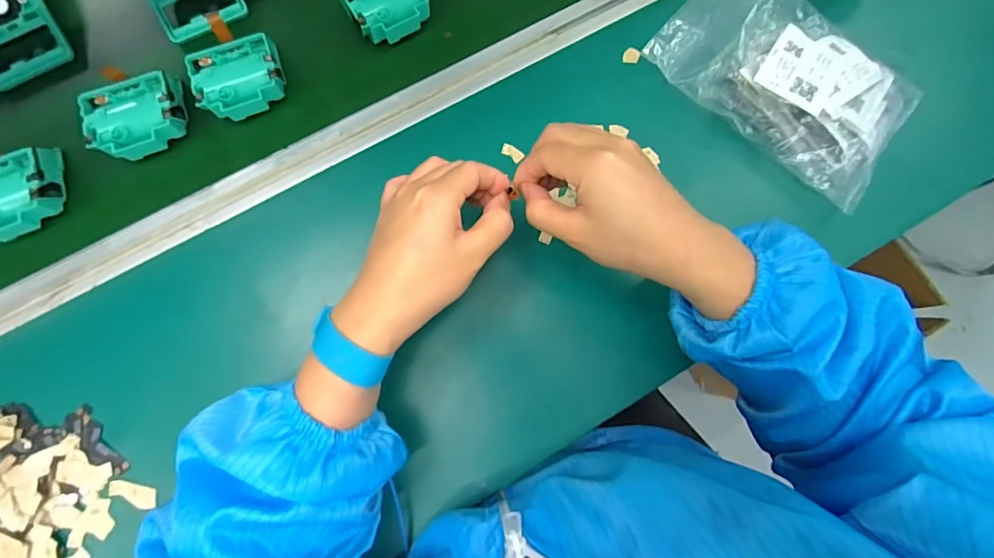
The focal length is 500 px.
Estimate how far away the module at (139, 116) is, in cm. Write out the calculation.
Opposite edges: (82, 134), (185, 104)
Physical span ≈ 9.6 cm
Apparent span = √((185 − 82)² + (134 − 104)²) = 107 px
Depth = focal length × physical span / apparent span = 500 × 9.6 / 107 = 44.9 cm
